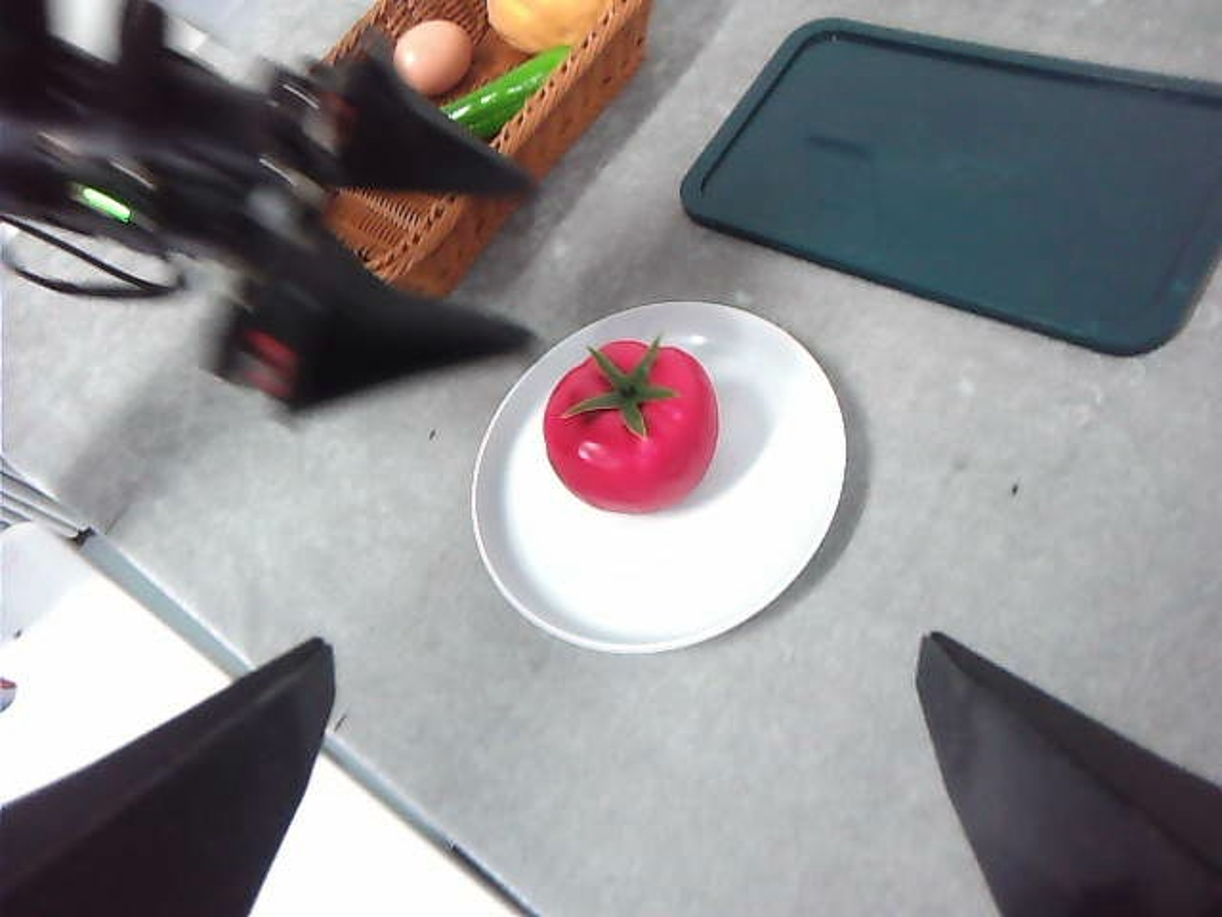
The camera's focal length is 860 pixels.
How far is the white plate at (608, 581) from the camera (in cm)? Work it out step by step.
True size ≈ 18.6 cm
Opposite edges: (494, 576), (826, 376)
Size in the image = √((826 - 494)² + (576 - 376)²) = 388 px
Distance = focal length × true size / size in the image = 860 × 18.6 / 388 = 41.2 cm
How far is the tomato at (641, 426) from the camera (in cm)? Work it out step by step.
True size ≈ 7.7 cm
Opposite edges: (545, 426), (716, 426)
Size in the image = 716 - 545 = 171 px
Distance = focal length × true size / size in the image = 860 × 7.7 / 171 = 38.7 cm
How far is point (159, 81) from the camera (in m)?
0.268
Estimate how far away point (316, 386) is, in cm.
29.8
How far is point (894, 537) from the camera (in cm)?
38.0
